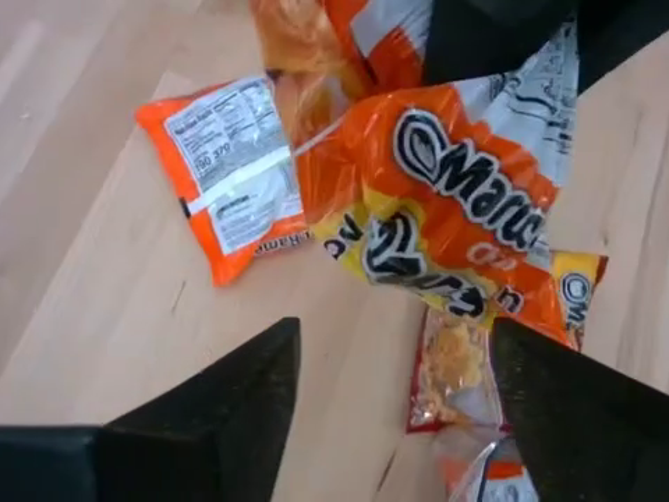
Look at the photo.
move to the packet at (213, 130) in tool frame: 100mm left, 32mm up and 201mm forward
